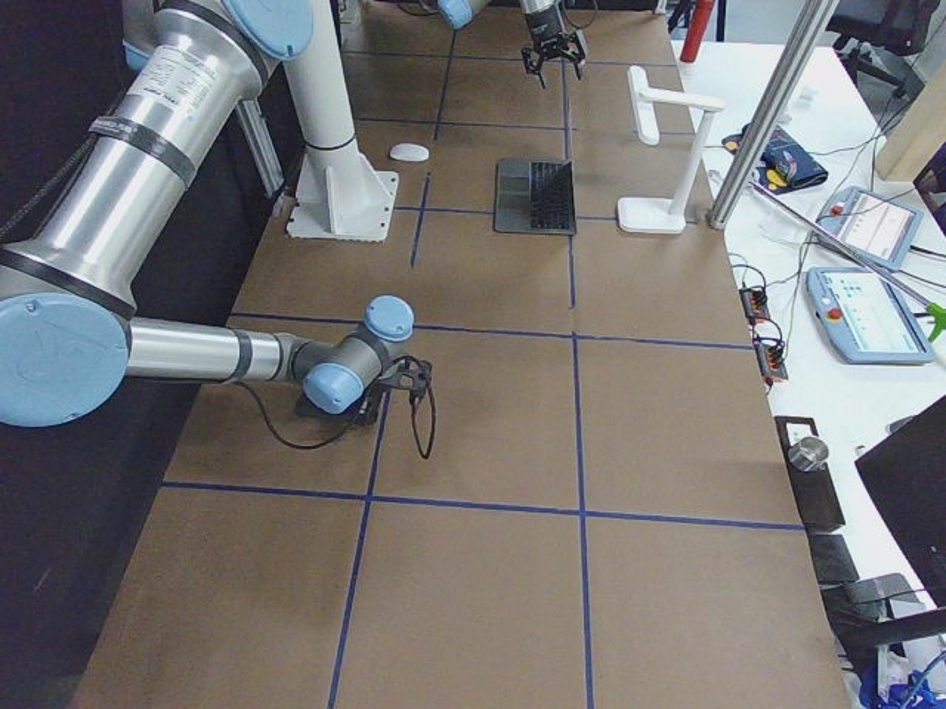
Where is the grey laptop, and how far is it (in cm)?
(529, 197), 149.6 cm
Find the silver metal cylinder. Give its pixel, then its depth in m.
(810, 454), 1.080 m
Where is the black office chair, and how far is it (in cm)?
(874, 37), 309.8 cm
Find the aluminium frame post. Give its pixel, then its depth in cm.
(738, 180), 131.6 cm
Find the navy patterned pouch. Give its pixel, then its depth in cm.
(785, 166), 171.5 cm
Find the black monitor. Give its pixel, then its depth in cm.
(905, 473), 89.9 cm
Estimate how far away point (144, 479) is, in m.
1.148
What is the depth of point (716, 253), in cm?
139.4
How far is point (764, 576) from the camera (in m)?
0.943
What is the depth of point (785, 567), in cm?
95.2
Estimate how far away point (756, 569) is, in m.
0.950
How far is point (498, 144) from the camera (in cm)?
164.7
